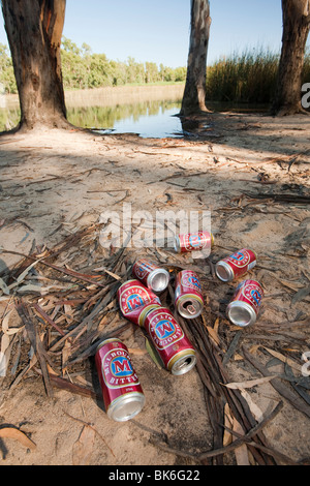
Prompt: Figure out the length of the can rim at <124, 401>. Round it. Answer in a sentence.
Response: I make the can rim at <124, 401> about 0.06 m.

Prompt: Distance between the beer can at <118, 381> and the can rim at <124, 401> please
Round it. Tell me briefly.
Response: Around 0.03 m, point to point.

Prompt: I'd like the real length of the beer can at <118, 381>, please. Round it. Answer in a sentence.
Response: I make the beer can at <118, 381> about 0.13 m.

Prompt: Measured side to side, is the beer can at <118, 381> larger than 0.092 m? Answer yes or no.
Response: No

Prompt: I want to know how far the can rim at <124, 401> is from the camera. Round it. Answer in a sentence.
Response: The can rim at <124, 401> sits about 0.46 m away.

